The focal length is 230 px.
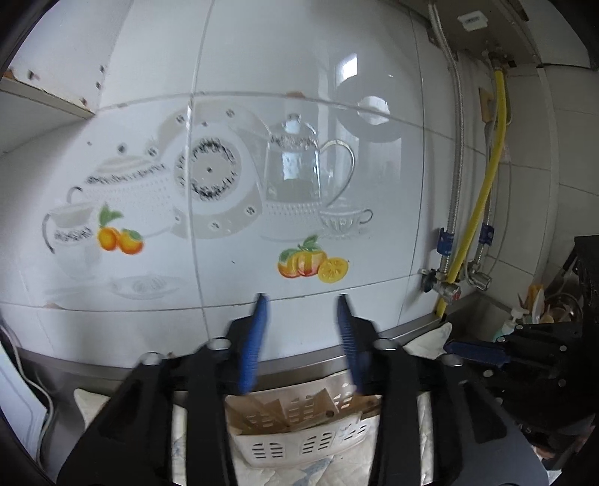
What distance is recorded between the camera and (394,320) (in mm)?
392

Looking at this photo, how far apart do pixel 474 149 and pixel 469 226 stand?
0.571 ft

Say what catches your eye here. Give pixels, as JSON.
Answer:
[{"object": "white slotted utensil basket", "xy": [307, 445]}]

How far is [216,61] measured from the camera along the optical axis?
187 millimetres

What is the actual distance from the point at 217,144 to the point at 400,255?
30.9 centimetres

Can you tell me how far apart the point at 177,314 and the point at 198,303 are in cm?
3.5

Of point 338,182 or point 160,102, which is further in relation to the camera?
point 338,182

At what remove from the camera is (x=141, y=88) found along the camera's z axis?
166 mm

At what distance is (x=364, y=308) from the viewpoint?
35.4cm

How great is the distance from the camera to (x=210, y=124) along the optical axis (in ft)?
0.686

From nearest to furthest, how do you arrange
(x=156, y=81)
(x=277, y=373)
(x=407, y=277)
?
(x=156, y=81) → (x=277, y=373) → (x=407, y=277)

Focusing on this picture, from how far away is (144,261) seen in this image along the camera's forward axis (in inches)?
8.77

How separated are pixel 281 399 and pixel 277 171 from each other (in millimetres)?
277

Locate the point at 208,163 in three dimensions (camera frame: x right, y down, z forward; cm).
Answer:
(-9.9, -8.3, 22.1)

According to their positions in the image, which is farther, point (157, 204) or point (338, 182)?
point (338, 182)

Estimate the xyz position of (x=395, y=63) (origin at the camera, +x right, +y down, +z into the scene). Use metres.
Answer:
(0.145, -0.275, 0.253)

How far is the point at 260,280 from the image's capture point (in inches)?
10.98

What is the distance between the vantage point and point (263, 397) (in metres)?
0.232
